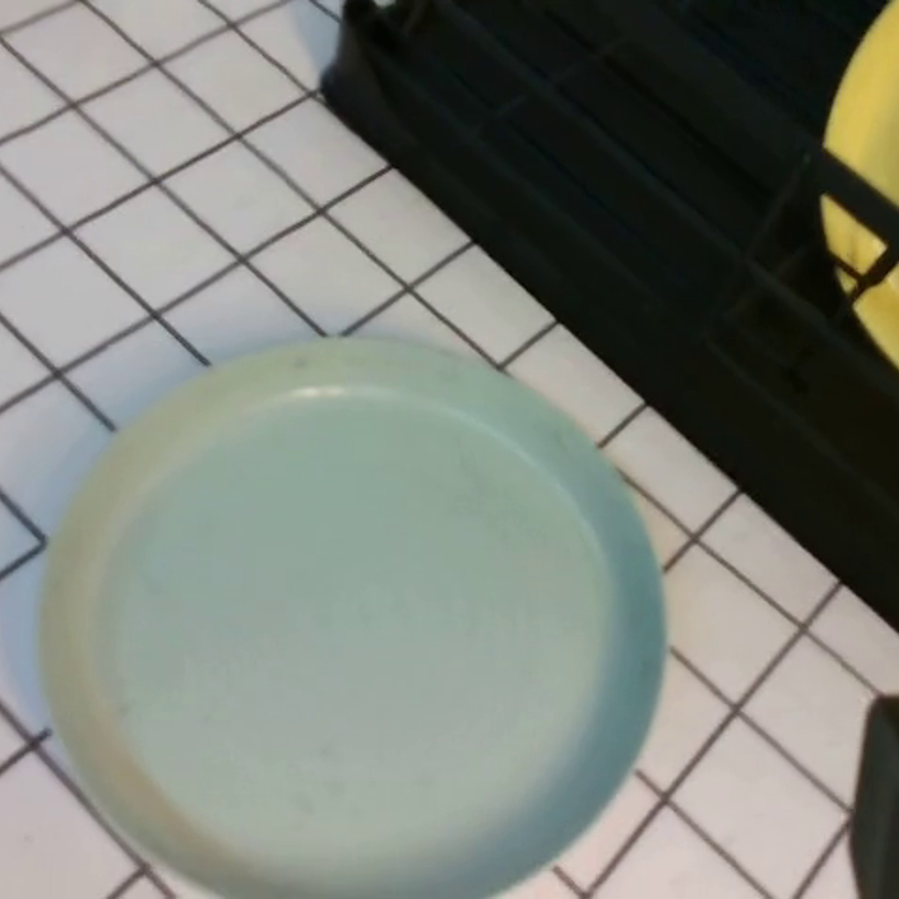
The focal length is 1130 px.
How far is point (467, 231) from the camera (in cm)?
45.3
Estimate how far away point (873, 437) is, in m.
0.422
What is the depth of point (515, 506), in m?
0.396
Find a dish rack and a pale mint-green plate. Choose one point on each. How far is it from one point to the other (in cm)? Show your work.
Dish rack: pixel (639, 253), depth ≈ 44.9 cm
Pale mint-green plate: pixel (353, 604), depth ≈ 36.7 cm
Difference across the image ≈ 16.6 cm
Depth difference = 44.9 - 36.7 = 8.2 cm
Total distance = √(difference across the image² + depth difference²) = √(16.6² + 8.2²) = 18.5 cm
